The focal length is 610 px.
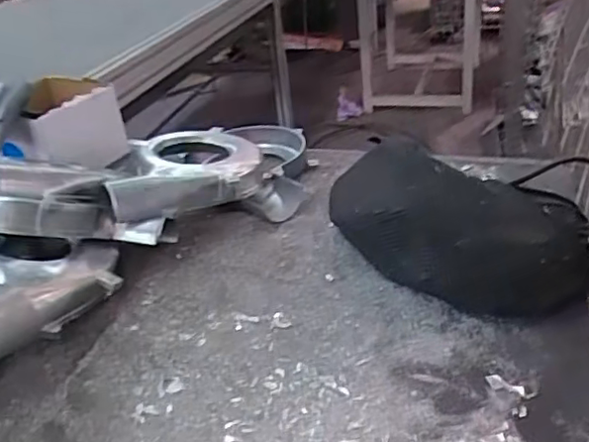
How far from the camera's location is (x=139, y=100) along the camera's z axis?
134.9cm

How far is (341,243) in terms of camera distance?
60.9cm

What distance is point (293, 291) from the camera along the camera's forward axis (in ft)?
1.80

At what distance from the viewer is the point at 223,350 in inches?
19.40

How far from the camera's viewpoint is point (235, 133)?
757 mm

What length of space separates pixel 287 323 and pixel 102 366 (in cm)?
15.3

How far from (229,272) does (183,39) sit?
0.97 m

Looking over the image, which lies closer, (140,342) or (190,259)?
(140,342)

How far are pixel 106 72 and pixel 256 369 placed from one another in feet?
3.13

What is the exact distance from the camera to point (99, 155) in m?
0.79

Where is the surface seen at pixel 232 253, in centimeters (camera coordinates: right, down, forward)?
(-6.3, 3.2, 61.1)

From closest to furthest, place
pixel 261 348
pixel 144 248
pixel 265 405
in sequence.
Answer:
pixel 265 405, pixel 261 348, pixel 144 248

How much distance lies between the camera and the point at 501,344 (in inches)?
18.33

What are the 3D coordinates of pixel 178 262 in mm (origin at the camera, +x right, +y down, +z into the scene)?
(-116, 41, 610)

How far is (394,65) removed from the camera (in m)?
2.79

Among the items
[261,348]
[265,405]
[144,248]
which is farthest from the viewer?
[144,248]

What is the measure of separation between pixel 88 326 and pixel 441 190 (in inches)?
13.17

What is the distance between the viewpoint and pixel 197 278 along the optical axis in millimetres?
583

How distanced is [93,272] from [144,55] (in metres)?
0.89

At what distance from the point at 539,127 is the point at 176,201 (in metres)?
1.35

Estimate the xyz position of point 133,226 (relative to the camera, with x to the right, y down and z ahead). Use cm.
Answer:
(-15.7, 0.5, 59.2)

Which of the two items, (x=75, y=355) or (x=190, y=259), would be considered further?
(x=190, y=259)

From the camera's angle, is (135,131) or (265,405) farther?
(135,131)
